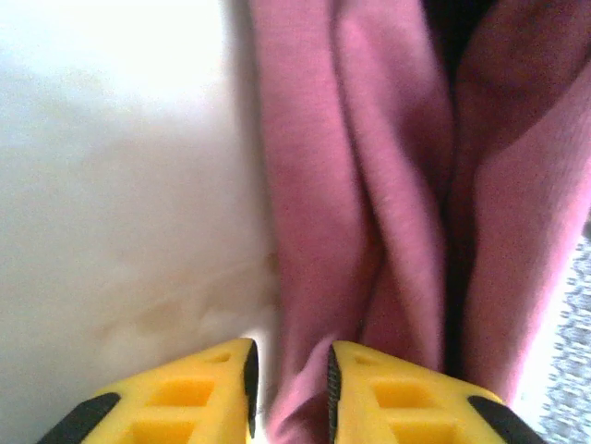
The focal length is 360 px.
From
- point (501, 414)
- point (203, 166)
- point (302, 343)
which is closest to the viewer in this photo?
point (501, 414)

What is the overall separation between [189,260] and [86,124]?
0.112 feet

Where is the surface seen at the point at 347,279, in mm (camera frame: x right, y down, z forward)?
(16, 15, 101)

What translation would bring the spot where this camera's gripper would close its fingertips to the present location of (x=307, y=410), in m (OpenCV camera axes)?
(0.005, 0.024, 0.019)

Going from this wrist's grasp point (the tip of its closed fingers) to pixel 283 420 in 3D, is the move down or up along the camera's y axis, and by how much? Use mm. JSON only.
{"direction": "down", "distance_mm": 26}

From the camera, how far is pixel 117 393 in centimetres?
6.4

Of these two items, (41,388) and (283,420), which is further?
(283,420)

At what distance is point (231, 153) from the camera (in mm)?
85

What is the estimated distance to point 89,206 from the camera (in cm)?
6.3

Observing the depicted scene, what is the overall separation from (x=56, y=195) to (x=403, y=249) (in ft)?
0.246

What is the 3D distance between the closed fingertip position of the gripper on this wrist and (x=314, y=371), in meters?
0.018

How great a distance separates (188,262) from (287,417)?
6.4 centimetres

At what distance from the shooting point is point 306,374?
107 millimetres

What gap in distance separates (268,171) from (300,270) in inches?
1.09

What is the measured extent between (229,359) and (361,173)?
0.055 m

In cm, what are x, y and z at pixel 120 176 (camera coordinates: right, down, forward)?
(-3.1, -0.9, 6.7)

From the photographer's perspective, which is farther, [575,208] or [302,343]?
[302,343]

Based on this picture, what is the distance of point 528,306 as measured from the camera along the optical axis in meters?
0.079

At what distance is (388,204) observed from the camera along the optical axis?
0.297 feet

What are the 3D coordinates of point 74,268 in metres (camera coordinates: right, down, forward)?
(-0.038, 0.008, 0.063)

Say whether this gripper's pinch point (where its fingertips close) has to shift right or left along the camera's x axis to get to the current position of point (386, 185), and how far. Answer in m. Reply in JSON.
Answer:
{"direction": "right", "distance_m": 0.023}

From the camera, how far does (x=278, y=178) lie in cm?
9.1

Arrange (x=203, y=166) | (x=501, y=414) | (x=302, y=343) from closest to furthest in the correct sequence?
(x=501, y=414)
(x=203, y=166)
(x=302, y=343)

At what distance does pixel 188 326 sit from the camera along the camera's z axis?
0.083m

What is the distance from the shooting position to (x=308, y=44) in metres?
0.083

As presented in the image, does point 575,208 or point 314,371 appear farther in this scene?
point 314,371
